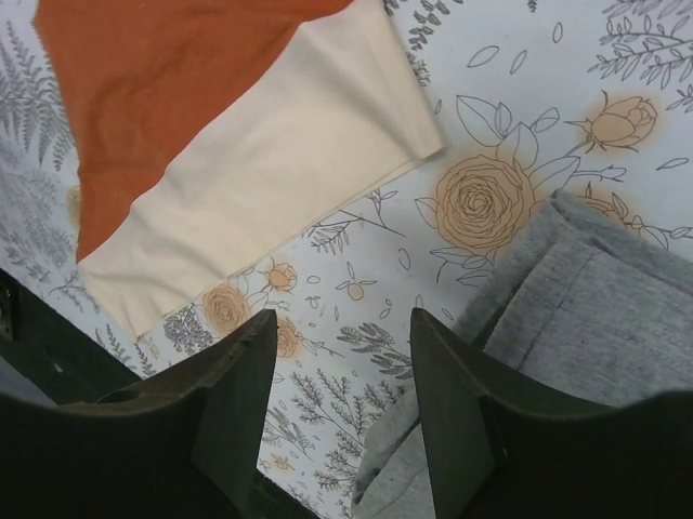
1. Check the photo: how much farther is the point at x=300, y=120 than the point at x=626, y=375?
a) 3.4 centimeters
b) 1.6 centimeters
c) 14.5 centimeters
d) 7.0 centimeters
d
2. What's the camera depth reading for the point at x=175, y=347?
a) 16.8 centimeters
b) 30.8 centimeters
b
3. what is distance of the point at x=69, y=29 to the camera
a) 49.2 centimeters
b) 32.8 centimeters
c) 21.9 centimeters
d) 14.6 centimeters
c
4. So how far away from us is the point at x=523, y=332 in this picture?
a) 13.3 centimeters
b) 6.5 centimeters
a
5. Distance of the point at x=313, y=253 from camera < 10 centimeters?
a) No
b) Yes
a
